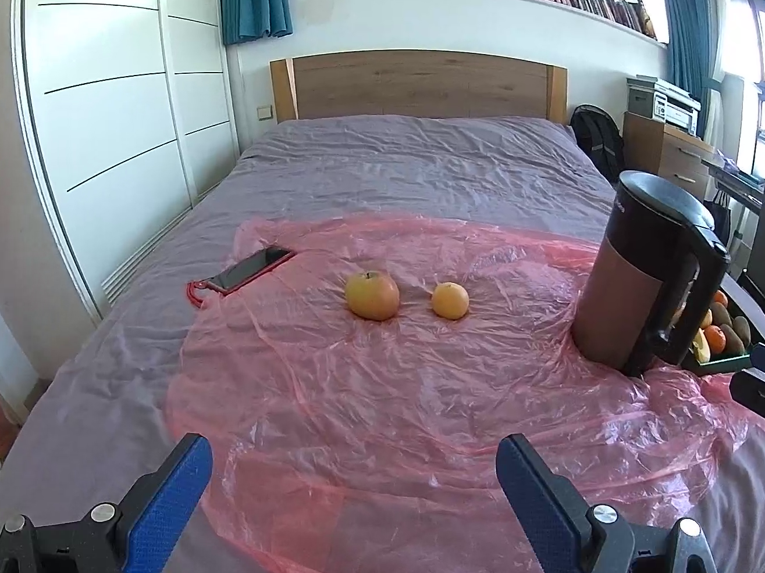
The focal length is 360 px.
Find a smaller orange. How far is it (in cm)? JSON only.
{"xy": [449, 300], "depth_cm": 46.3}
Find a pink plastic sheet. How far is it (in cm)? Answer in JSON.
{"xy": [378, 409], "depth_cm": 35.5}
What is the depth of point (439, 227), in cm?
63.0
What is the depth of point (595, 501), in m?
0.23
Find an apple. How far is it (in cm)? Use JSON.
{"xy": [372, 296], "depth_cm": 46.6}
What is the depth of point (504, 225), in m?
0.67
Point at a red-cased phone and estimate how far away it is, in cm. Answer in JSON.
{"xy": [249, 269], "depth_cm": 62.1}
